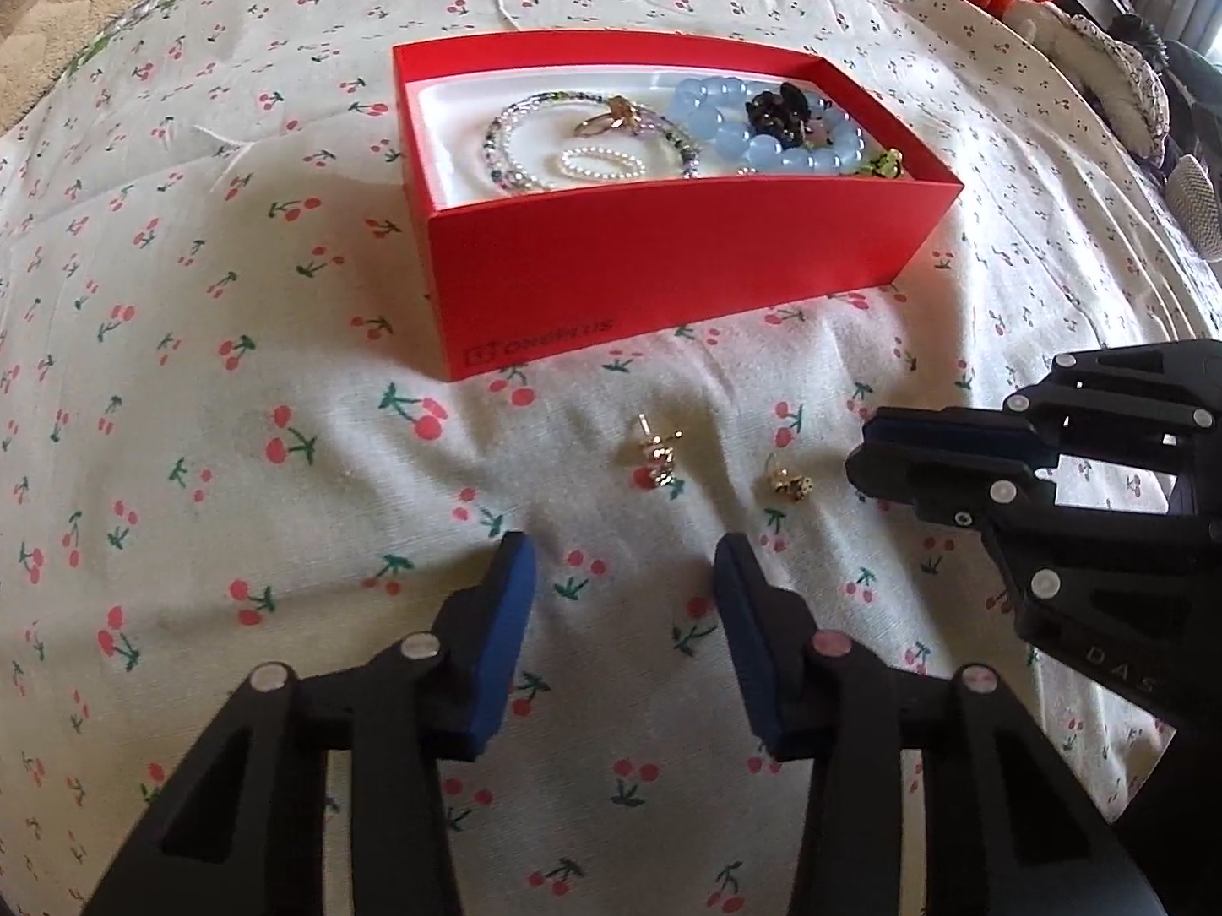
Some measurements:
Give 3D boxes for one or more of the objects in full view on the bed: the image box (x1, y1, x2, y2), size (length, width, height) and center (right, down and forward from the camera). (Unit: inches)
red box: [394, 30, 963, 379]; [7.3, 4.2, 1.9]; [1.1, -3.9, 5.7] in

